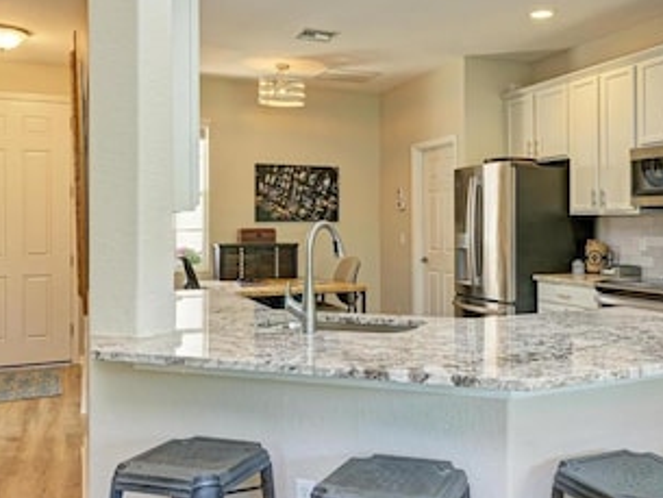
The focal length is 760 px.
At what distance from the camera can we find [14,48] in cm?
588

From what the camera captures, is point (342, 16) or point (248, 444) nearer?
point (248, 444)

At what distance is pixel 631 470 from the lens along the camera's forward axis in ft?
6.18

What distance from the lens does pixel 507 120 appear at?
6.03 m

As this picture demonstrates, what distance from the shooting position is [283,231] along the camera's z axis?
295 inches

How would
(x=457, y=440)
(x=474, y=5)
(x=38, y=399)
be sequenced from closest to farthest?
(x=457, y=440), (x=474, y=5), (x=38, y=399)

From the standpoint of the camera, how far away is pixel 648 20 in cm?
472

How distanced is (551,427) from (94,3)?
1941mm

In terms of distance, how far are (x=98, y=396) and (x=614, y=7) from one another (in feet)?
12.2

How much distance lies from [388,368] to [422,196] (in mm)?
5122

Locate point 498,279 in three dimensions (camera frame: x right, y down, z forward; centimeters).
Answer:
(121, 22, 532)

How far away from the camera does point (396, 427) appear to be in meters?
2.18

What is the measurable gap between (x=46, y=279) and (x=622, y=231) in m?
4.70

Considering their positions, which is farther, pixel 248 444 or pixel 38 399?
pixel 38 399

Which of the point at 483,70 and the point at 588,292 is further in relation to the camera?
the point at 483,70

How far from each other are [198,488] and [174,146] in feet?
4.02

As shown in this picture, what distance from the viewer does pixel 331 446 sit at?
228cm

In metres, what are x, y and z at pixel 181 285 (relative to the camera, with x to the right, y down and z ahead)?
(-0.94, 0.23, 5.06)

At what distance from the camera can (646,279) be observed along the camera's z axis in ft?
15.9

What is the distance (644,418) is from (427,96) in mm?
4830

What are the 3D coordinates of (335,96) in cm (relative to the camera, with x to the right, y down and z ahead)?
(6, -154, 762)

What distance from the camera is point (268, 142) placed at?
24.4ft

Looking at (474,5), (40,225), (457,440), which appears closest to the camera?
(457,440)
